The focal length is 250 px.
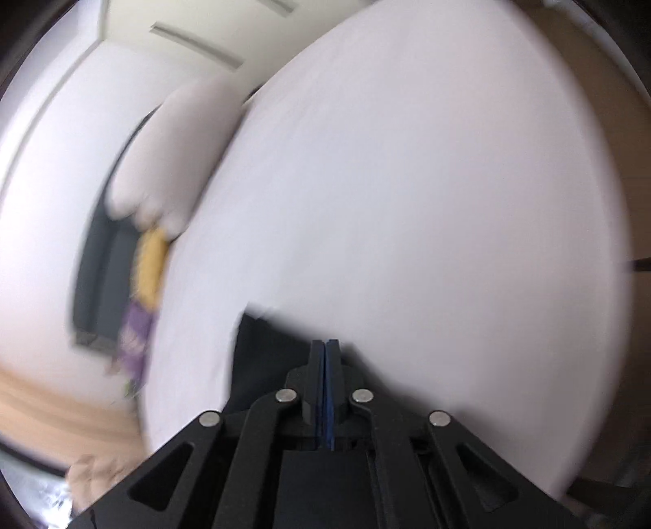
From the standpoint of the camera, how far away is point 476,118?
131 millimetres

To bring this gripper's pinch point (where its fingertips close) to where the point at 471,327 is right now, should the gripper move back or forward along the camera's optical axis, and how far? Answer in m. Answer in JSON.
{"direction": "back", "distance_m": 0.025}

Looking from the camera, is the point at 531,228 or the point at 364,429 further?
the point at 531,228

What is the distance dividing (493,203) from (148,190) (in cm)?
90.5

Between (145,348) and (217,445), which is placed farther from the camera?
(145,348)

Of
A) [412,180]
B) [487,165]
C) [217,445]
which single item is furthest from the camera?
[412,180]

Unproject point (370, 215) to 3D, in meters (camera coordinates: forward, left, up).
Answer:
(0.177, -0.035, 0.048)

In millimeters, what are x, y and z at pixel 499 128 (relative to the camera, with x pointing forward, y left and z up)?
(116, -122, 106)

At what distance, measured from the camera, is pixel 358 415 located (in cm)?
7.8

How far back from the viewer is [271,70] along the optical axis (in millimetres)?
1579

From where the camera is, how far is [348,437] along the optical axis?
0.225ft

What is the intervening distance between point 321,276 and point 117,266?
1.892 meters

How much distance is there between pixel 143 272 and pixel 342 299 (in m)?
1.211

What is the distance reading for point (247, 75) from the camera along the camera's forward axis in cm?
150.8

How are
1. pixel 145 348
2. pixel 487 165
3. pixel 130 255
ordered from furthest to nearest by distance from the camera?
pixel 130 255
pixel 145 348
pixel 487 165

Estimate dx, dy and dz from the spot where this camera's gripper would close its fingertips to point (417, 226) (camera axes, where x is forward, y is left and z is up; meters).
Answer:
(0.018, -0.058, 0.070)

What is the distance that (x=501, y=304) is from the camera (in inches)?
3.81

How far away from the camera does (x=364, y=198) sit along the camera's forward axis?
18.6 cm

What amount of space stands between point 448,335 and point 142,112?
2.303m

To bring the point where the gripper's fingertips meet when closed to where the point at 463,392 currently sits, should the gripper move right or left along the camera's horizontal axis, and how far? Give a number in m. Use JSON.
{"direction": "right", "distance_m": 0.065}

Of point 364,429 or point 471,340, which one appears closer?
point 364,429

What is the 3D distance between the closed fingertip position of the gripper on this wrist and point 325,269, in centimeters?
7.7

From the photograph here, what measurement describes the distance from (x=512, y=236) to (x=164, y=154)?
92.4 cm

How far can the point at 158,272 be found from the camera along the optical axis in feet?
3.242

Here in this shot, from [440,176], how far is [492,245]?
0.206 ft

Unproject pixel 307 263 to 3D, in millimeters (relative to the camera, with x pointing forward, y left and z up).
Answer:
(208, 13, 14)

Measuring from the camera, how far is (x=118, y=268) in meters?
1.362
